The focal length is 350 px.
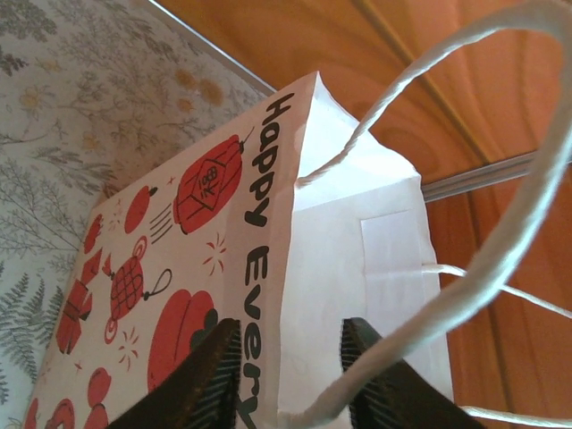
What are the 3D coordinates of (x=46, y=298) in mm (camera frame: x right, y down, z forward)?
(-197, 70, 282)

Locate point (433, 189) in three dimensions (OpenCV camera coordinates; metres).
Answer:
(0.382, -0.061, 0.902)

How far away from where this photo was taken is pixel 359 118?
0.69 m

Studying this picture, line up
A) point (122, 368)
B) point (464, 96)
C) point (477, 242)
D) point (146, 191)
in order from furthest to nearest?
point (477, 242), point (464, 96), point (146, 191), point (122, 368)

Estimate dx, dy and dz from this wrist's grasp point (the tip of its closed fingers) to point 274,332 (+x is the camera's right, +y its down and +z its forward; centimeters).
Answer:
(-0.6, 0.7, 2.1)

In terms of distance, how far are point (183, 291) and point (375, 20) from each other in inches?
19.15

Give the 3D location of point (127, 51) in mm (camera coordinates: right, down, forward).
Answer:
(-182, -186, 396)

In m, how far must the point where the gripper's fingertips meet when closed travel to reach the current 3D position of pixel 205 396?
0.04

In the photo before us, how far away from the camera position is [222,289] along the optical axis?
14.8cm

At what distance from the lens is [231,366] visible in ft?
0.26

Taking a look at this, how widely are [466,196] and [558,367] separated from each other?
0.40 m

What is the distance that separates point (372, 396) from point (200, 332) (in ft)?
0.34

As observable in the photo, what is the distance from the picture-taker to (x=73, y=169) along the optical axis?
323 millimetres

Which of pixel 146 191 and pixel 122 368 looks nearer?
pixel 122 368

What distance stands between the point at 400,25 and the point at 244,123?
1.440ft

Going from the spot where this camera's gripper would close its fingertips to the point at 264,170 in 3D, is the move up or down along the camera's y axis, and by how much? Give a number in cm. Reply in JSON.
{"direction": "up", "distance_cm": 5.1}

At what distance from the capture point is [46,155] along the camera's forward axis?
308 mm

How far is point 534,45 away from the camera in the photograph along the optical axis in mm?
519

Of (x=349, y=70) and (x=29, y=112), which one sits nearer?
(x=29, y=112)

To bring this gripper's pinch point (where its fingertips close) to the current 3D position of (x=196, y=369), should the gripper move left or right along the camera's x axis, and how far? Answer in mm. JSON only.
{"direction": "left", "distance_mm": 18}

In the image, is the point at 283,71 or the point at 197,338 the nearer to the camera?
the point at 197,338

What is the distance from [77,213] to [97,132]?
87 mm

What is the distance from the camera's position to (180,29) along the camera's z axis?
1.534ft

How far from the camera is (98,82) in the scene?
0.36 metres

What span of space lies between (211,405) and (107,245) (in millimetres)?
228

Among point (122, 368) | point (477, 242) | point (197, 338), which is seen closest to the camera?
point (197, 338)

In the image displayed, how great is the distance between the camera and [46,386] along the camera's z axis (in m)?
0.24
